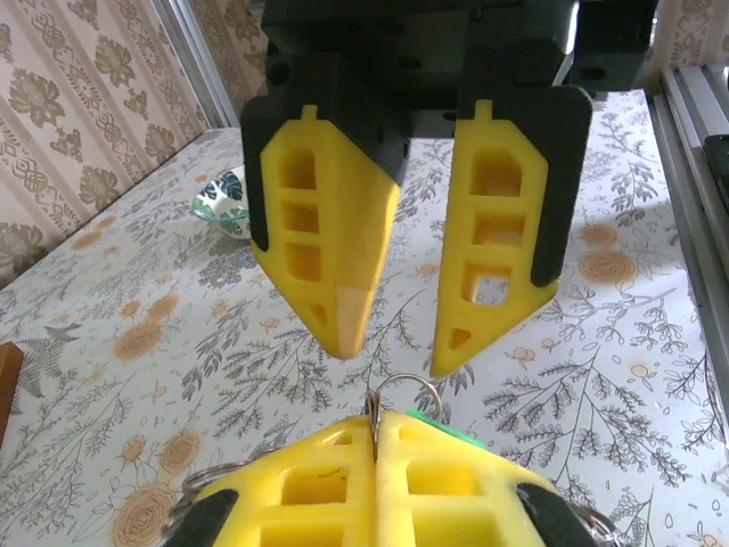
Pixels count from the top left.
Q: How far away from the viewer does pixel (242, 377) sit in centimeters? Return JSON.
A: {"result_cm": 33.5}
Q: How far away from the viewer does pixel (92, 415) sit in centimeters? Return JSON.
A: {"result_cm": 34.0}
Q: How far away from the viewer does pixel (687, 225) sit in centimeters? Return JSON.
A: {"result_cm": 35.1}
Q: How far away from the viewer does pixel (501, 482) sit in centimeters? Return JSON.
A: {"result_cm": 6.4}
